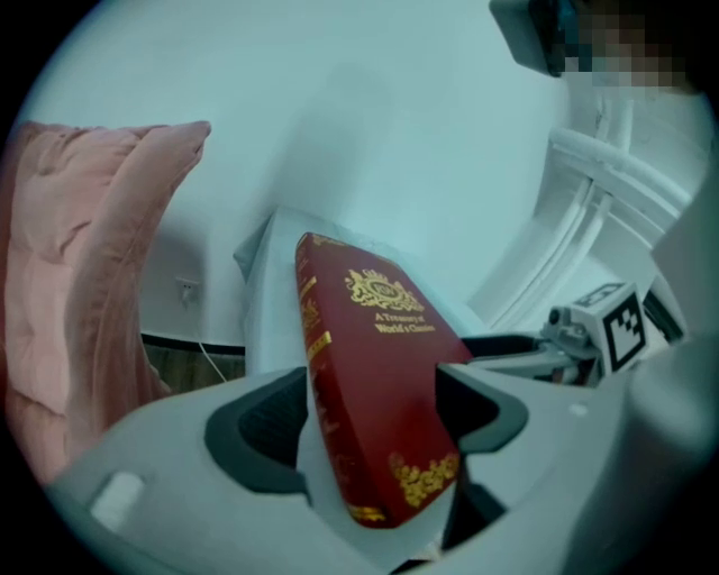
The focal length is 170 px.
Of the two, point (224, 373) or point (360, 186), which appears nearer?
point (360, 186)

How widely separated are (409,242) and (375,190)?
0.880 ft

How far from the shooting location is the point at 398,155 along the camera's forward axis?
1.403 ft

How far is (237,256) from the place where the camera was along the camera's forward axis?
43.6cm

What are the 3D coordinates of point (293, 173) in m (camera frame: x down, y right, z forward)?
(-0.290, -0.178, 0.366)

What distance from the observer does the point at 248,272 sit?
18.92 inches

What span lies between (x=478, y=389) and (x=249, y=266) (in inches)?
23.23

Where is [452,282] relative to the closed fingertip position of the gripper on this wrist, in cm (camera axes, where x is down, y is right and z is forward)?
(-8.3, 56.7, 92.0)

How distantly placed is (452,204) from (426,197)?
156 millimetres

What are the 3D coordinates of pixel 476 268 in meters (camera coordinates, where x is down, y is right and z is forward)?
(-0.128, 0.797, 1.063)

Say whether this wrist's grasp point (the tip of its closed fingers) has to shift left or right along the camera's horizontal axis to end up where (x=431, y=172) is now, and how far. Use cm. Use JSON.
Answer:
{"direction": "right", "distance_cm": 22.8}

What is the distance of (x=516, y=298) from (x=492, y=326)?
0.289 metres

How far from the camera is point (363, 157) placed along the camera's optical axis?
40.3 cm

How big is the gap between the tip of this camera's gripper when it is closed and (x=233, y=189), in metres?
0.495

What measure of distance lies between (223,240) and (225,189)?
145 mm

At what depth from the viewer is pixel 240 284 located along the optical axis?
1.620 ft

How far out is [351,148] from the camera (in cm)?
37.5

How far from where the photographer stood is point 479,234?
821 millimetres

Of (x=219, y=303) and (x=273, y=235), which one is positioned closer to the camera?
(x=273, y=235)

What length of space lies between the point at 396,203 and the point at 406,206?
44 mm

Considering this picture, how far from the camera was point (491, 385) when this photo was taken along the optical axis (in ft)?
0.158

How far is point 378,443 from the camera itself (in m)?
0.070

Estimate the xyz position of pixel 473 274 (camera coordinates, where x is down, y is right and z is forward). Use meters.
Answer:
(-0.089, 0.787, 1.091)

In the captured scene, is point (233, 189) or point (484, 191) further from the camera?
point (484, 191)

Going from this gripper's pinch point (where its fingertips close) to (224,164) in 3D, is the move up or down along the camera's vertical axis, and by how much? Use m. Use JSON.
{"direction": "up", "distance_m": 0.342}

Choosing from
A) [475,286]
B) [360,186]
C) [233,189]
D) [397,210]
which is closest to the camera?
[233,189]

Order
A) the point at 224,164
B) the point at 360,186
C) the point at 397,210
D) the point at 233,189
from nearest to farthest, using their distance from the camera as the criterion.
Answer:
the point at 224,164 < the point at 233,189 < the point at 360,186 < the point at 397,210
